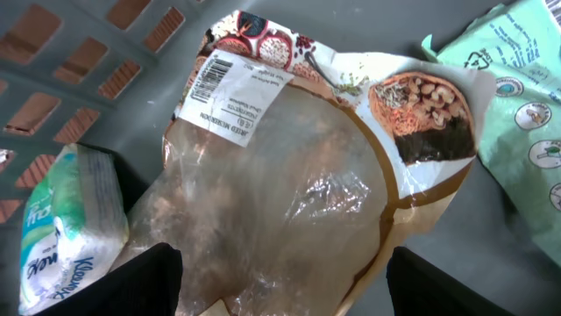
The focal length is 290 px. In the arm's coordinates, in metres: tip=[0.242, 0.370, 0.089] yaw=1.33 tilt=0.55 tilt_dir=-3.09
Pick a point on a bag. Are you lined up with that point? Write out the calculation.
Bag: at (289, 193)
Where the gripper would land: (285, 248)
Gap right in the image ~ 0.001 m
Gap up in the image ~ 0.021 m
Image right, in the arm's axes = (cos(yaw), sin(yaw)) = (cos(1.33), sin(1.33)) = (0.238, 0.971)
Image up, in the arm's axes = (-sin(yaw), cos(yaw)) = (-0.971, 0.238)
Move = gap right * image right + gap up * image up = 0.001 * (0.238, 0.971) + 0.021 * (-0.971, 0.238) = (-0.020, 0.006) m
New position = tip + move = (0.242, 0.370) + (-0.020, 0.006) = (0.222, 0.376) m
Length of the move = sqrt((-0.020)**2 + 0.006**2) = 0.021 m
Lined up (within 0.02 m)? 0.021 >= 0.02, so no
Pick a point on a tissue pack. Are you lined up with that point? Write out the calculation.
Tissue pack: at (66, 227)
Where the gripper would land: (285, 248)
Gap right in the image ~ -0.094 m
Gap up in the image ~ 0.005 m
Image right, in the arm's axes = (cos(yaw), sin(yaw)) = (cos(1.33), sin(1.33)) = (0.238, 0.971)
Image up, in the arm's axes = (-sin(yaw), cos(yaw)) = (-0.971, 0.238)
Move = gap right * image right + gap up * image up = -0.094 * (0.238, 0.971) + 0.005 * (-0.971, 0.238) = (-0.027, -0.090) m
New position = tip + move = (0.242, 0.370) + (-0.027, -0.090) = (0.215, 0.280) m
Length of the move = sqrt((-0.027)**2 + (-0.090)**2) = 0.094 m
Lined up (within 0.02 m)? 0.094 >= 0.02, so no
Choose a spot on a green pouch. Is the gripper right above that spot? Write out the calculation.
Green pouch: at (517, 114)
Where the gripper would land: (285, 248)
Gap right in the image ~ 0.098 m
Gap up in the image ~ 0.056 m
Image right, in the arm's axes = (cos(yaw), sin(yaw)) = (cos(1.33), sin(1.33)) = (0.238, 0.971)
Image up, in the arm's axes = (-sin(yaw), cos(yaw)) = (-0.971, 0.238)
Move = gap right * image right + gap up * image up = 0.098 * (0.238, 0.971) + 0.056 * (-0.971, 0.238) = (-0.031, 0.108) m
New position = tip + move = (0.242, 0.370) + (-0.031, 0.108) = (0.211, 0.478) m
Length of the move = sqrt((-0.031)**2 + 0.108**2) = 0.112 m
Lined up (within 0.02 m)? 0.112 >= 0.02, so no
